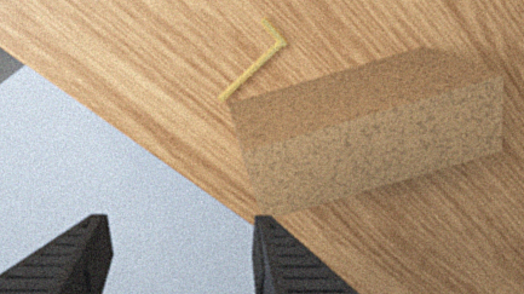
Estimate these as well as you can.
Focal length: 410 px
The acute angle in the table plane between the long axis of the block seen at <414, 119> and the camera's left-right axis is 13°.
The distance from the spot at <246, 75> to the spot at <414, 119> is 15 cm.
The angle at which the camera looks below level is 62°.
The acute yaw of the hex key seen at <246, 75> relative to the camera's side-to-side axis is 41°.
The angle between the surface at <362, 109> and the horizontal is 89°.
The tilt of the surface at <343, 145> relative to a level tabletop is 0°.
